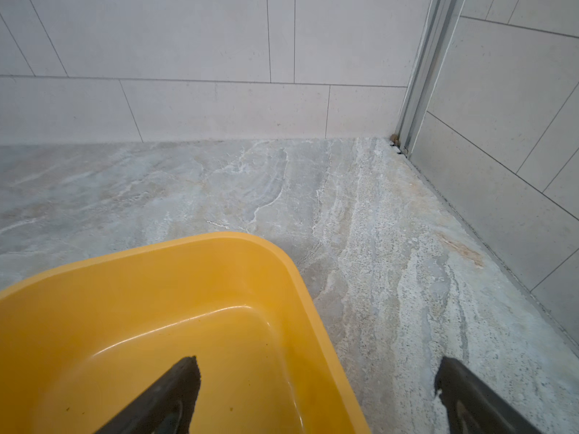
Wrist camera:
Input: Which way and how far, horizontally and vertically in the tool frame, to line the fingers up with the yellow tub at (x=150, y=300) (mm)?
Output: You'd move 109 millimetres to the left and 23 millimetres down.
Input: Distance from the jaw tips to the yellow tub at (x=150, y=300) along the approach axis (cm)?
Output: Roughly 6.7 centimetres.
